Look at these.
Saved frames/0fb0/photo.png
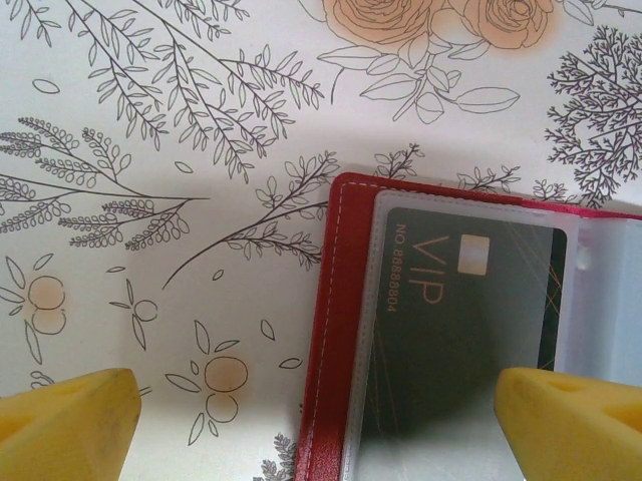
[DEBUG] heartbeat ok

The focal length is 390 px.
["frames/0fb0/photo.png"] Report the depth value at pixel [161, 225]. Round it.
0.12 meters
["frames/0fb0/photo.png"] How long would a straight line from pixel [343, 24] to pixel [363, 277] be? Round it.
0.08 meters
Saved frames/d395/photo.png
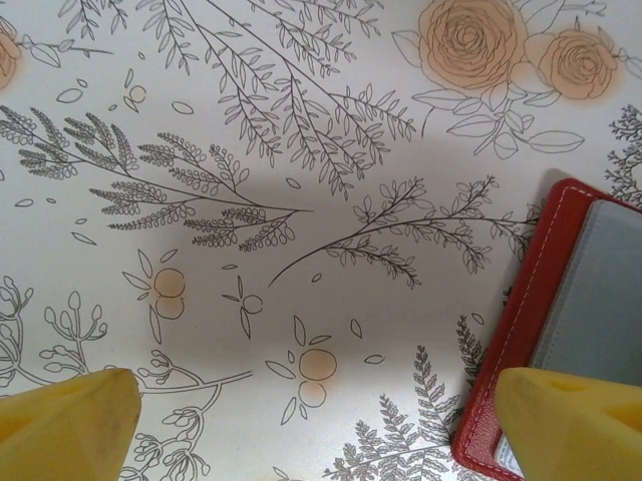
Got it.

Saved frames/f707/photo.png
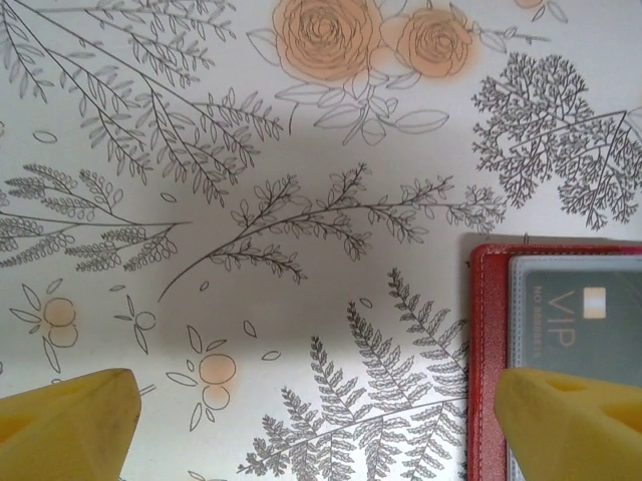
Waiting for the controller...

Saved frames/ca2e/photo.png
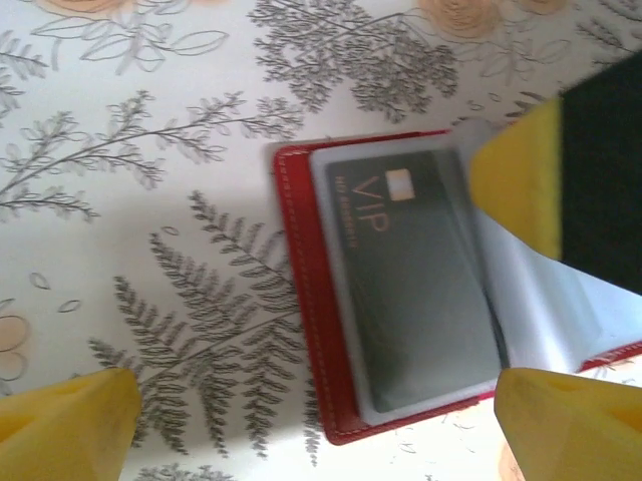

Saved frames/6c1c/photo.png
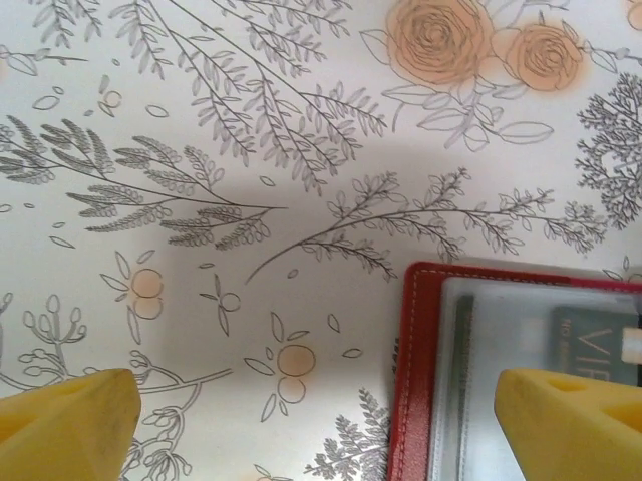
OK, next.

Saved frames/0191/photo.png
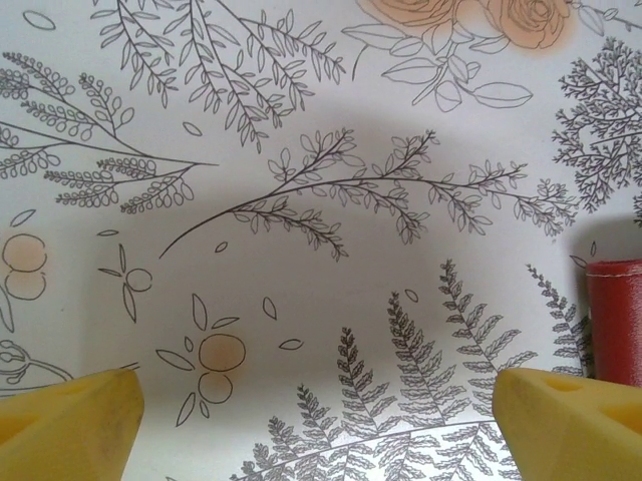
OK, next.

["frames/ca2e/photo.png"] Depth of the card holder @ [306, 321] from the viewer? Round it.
0.13 meters
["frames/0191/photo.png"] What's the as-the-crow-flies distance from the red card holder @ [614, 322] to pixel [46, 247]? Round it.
0.17 meters
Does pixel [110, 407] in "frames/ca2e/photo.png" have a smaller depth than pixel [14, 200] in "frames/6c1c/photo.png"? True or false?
true
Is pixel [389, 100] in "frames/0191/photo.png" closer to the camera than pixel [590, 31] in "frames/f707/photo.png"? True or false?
true
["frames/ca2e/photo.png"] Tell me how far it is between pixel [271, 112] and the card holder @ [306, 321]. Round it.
0.08 meters
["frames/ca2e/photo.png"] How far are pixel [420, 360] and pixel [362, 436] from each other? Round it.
0.03 meters
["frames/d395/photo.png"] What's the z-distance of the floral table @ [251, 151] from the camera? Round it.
0.14 meters
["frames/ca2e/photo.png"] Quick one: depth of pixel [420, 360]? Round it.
0.13 meters
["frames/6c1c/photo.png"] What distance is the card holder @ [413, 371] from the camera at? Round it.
0.13 meters
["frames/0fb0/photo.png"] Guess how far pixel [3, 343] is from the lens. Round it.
0.11 meters
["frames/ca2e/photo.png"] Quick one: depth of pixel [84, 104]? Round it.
0.13 meters
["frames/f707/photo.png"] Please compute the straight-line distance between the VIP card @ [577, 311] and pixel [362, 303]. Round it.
0.08 meters
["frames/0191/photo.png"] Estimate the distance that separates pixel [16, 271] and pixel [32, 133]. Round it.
0.04 meters
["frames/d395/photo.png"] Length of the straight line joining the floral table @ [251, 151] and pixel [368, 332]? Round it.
0.08 meters
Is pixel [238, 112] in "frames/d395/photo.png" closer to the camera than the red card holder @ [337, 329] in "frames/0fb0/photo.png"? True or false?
false
